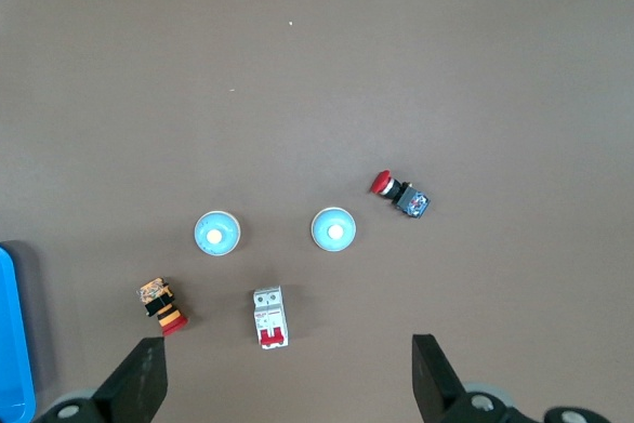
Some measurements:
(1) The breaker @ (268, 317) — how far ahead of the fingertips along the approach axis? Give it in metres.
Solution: 0.370
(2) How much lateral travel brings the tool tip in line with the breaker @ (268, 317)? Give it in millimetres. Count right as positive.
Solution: -48
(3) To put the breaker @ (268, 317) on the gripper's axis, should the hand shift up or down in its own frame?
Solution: down
